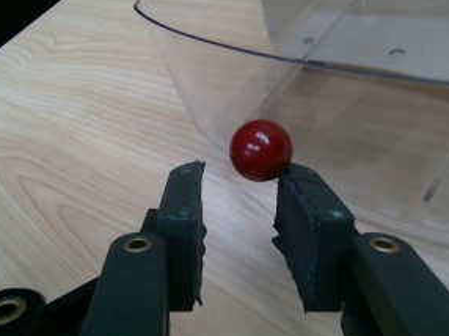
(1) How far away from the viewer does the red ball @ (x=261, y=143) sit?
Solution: That's 88mm.
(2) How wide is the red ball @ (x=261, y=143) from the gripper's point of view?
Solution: My estimate is 16mm.
